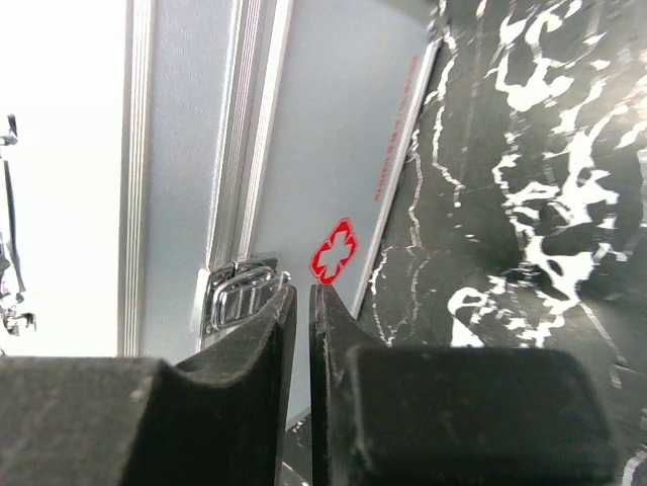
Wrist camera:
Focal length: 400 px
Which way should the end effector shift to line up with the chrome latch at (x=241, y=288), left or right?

My answer: left.

